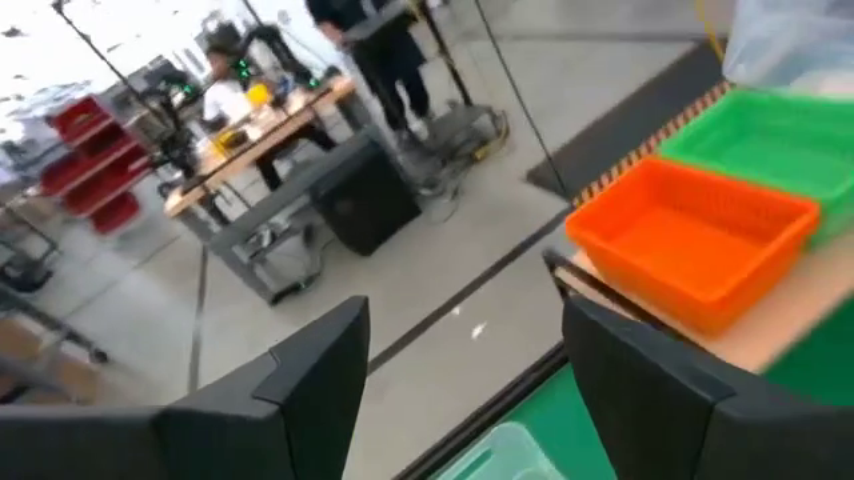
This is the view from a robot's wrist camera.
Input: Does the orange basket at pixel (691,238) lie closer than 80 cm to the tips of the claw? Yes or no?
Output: yes
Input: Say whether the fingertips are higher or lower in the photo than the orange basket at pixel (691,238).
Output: lower
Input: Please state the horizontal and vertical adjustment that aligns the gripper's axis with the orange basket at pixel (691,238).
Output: 23.1 cm to the right; 7.5 cm down
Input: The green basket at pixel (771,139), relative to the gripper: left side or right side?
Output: right
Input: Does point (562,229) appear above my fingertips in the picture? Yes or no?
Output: yes
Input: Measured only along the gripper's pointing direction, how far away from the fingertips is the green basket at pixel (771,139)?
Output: approx. 32.0 cm
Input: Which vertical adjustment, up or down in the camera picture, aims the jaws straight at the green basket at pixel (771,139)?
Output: up
